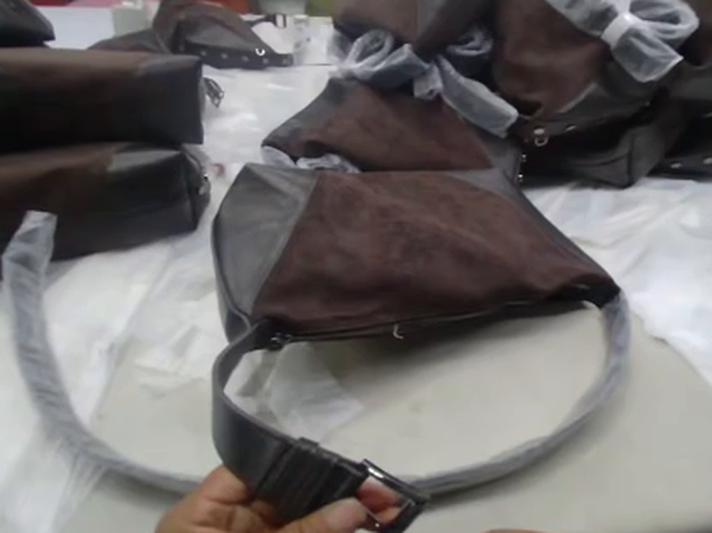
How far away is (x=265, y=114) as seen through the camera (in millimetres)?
834

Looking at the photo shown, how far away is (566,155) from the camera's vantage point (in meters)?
0.65

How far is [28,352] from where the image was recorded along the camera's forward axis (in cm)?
39.9

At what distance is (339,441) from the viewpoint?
1.230 ft

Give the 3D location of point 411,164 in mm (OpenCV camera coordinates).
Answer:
(64, -156, 597)

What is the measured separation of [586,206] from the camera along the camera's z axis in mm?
635

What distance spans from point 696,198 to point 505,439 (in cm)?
53.6

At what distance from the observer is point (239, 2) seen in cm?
198.7

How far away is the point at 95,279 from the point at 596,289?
47.0 cm

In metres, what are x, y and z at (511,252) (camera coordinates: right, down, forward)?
(0.130, -0.015, 0.431)

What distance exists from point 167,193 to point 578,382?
441mm

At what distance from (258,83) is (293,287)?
2.617 ft

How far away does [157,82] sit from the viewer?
21.39 inches

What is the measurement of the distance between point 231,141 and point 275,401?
19.77 inches

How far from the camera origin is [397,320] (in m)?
0.38

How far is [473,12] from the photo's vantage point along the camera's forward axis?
0.59m

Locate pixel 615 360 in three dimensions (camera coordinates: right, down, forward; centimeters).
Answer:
(20.8, 10.0, 41.2)

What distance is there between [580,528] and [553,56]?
601 millimetres
